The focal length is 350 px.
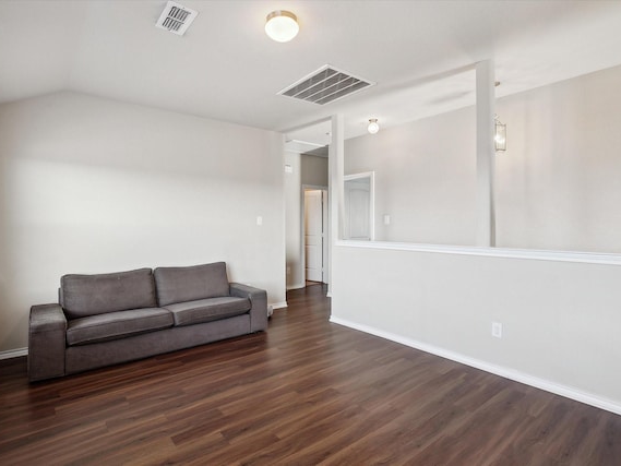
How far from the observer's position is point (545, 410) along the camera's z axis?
2363 millimetres

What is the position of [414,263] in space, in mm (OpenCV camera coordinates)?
(1051, 311, 3559)

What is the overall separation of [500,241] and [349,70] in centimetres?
262

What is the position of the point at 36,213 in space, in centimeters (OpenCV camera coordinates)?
(-261, -19, 320)

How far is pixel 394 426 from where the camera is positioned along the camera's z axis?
7.05 feet

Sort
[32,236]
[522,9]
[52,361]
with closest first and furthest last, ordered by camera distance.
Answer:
[522,9]
[52,361]
[32,236]

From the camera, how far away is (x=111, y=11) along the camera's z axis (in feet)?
6.85

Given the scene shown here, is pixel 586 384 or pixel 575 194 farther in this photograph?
pixel 575 194

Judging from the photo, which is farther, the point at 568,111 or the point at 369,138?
the point at 369,138

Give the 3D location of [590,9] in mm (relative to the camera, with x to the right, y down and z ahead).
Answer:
(1802, -1440, 2290)

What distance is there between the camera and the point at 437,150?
4689 mm

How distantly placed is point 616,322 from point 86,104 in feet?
16.0

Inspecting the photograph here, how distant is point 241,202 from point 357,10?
2962 millimetres

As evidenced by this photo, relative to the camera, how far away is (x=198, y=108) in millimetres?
3933

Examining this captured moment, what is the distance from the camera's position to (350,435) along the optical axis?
2.04 m

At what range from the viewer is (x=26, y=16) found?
1.95 m

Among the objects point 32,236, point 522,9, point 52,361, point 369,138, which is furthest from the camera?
point 369,138

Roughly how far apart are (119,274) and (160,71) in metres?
2.02

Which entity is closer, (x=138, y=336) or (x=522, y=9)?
(x=522, y=9)

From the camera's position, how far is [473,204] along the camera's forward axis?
433 cm

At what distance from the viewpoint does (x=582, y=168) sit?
138 inches

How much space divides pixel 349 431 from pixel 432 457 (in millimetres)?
467

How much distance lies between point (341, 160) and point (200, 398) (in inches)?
121
